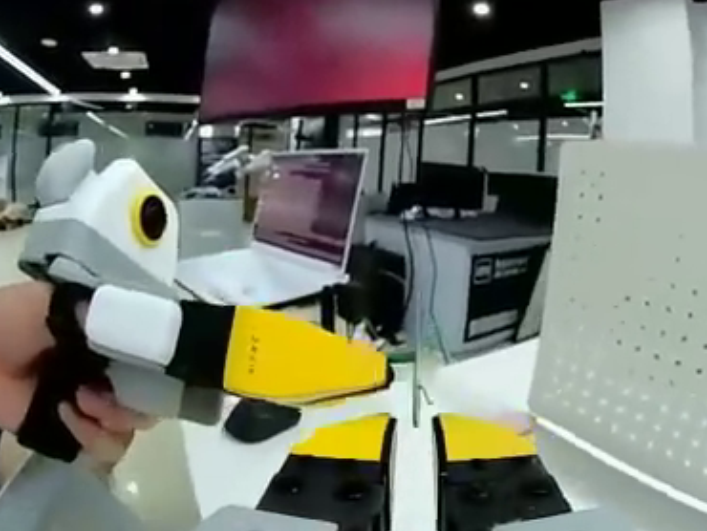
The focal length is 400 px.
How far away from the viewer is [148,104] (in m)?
5.134

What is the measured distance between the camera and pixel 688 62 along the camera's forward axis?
5.249 feet

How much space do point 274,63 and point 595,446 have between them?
2.701ft

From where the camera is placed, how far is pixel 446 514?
66 millimetres

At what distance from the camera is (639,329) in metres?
0.340

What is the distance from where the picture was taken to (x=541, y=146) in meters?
3.594

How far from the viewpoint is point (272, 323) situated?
0.381ft

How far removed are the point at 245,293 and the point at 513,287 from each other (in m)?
2.147

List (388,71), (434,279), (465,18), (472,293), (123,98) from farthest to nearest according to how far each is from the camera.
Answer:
(123,98)
(465,18)
(434,279)
(472,293)
(388,71)

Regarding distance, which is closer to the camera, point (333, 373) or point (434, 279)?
point (333, 373)

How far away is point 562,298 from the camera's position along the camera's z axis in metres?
0.436

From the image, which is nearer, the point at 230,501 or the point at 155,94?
the point at 230,501

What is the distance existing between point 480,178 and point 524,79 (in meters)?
1.650

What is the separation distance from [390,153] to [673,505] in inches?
218.33

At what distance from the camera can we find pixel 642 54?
6.172ft

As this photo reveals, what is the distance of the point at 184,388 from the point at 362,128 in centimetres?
628.6

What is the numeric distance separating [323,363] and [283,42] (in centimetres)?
74.2

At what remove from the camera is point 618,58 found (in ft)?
6.767

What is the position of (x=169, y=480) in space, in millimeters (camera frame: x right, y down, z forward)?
(-229, 259, 400)

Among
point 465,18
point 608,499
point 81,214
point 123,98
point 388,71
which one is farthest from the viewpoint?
point 123,98

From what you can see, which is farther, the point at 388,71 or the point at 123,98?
the point at 123,98

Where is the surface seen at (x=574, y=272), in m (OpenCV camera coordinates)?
(0.253, 0.012, 0.417)

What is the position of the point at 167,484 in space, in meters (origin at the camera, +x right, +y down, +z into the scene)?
(-0.229, 0.261, 0.393)
